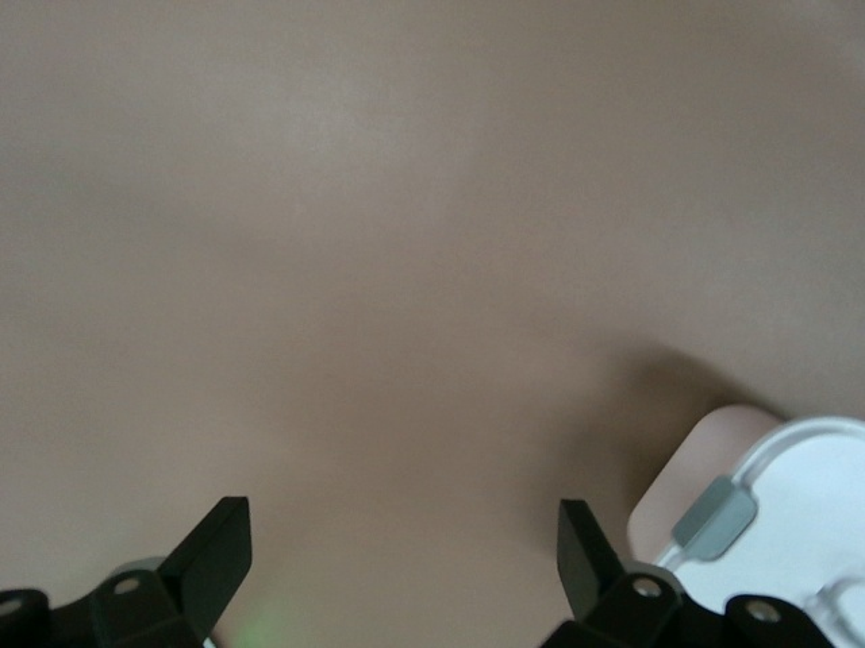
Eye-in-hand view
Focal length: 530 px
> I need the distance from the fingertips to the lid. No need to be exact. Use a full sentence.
Measured from the fingertips, the lid is 35cm away.
